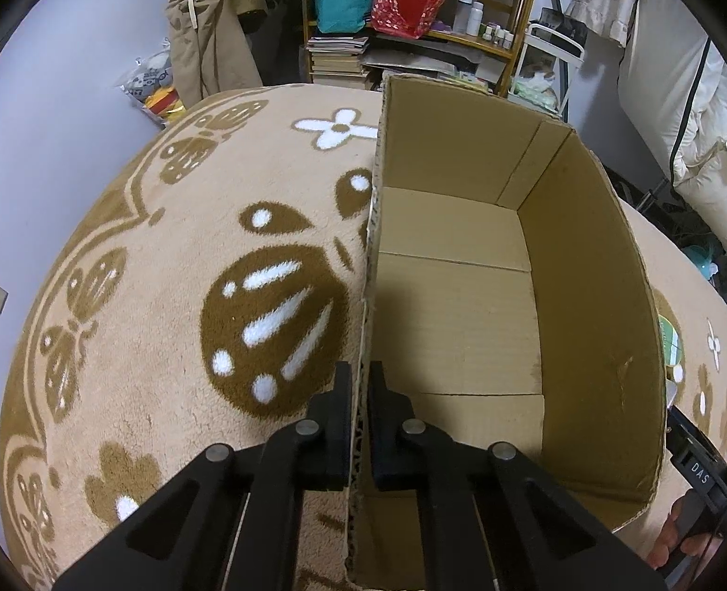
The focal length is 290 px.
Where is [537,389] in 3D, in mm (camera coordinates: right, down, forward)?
(126, 68, 174)

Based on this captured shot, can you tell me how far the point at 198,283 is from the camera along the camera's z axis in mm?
196

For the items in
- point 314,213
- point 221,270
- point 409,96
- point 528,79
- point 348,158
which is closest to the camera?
point 409,96

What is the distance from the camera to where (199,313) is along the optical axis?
0.186 meters

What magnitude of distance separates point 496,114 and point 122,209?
1.258ft

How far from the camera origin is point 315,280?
0.200 m

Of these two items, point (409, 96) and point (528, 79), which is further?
point (528, 79)

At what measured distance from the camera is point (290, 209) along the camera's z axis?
8.91 inches

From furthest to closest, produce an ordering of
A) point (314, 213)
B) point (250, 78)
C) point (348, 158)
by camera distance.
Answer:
point (250, 78)
point (348, 158)
point (314, 213)

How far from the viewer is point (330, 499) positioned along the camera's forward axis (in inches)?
5.80

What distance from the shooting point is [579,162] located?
14.3cm

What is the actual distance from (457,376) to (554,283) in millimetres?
100

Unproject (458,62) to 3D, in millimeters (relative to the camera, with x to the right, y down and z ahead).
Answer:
(322, -779, 701)

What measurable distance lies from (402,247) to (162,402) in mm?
211

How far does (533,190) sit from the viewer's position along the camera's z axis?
0.204m

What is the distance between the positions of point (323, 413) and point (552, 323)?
176mm

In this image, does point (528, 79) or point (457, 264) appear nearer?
point (457, 264)

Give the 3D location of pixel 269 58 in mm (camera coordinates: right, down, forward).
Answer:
(-342, -881, 765)

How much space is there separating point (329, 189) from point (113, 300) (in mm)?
222

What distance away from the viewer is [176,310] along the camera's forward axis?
0.186 m

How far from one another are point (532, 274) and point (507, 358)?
76 millimetres

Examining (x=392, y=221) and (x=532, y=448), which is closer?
(x=532, y=448)

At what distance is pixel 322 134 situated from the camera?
0.278m
